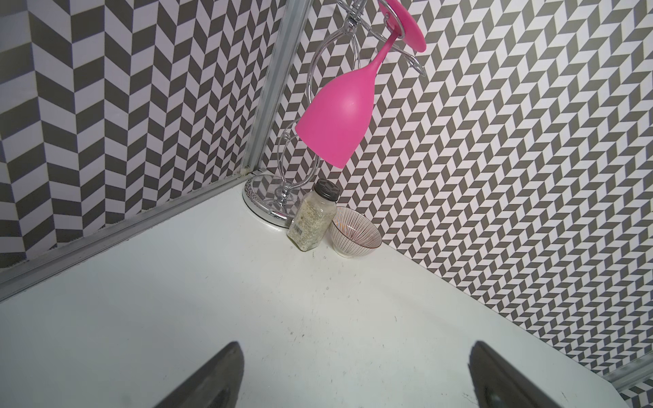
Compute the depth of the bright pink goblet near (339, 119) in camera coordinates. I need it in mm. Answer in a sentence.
In this image, the depth of the bright pink goblet near (339, 119) is roughly 269 millimeters.
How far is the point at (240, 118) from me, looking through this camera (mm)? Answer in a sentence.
Relative to the camera, the point at (240, 118) sits at a depth of 477 millimeters.
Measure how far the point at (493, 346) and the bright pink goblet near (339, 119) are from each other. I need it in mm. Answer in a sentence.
The direct distance between the point at (493, 346) and the bright pink goblet near (339, 119) works out to 527 millimeters.
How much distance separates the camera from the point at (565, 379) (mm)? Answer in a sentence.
The camera's distance to the point at (565, 379) comes out to 550 millimeters.
